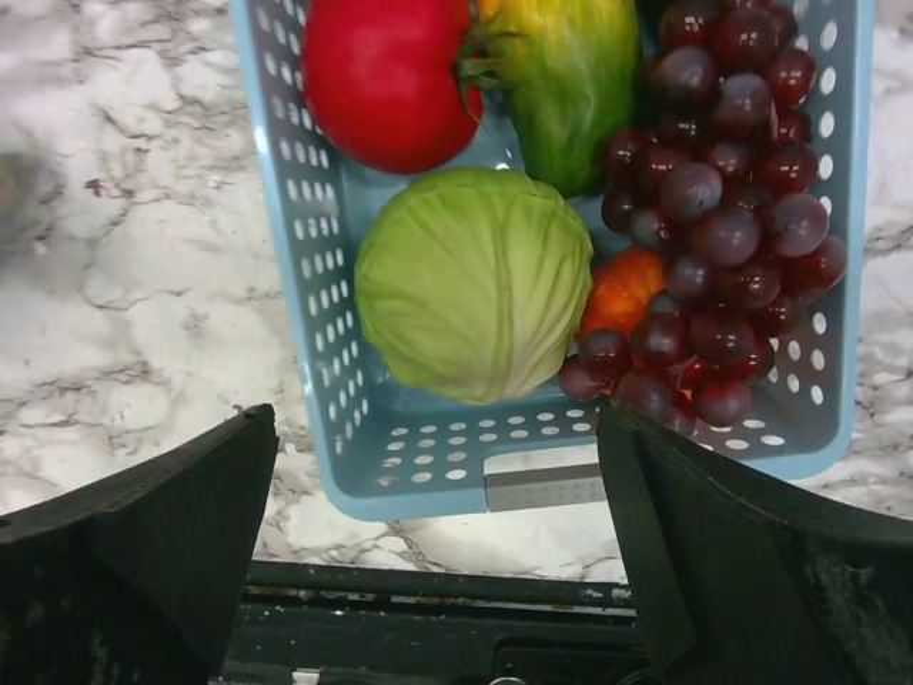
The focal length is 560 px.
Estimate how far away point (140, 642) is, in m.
0.086
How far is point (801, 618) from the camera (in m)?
0.063
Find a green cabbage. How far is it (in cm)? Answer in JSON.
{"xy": [474, 281], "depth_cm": 20.0}
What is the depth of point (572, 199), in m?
0.271
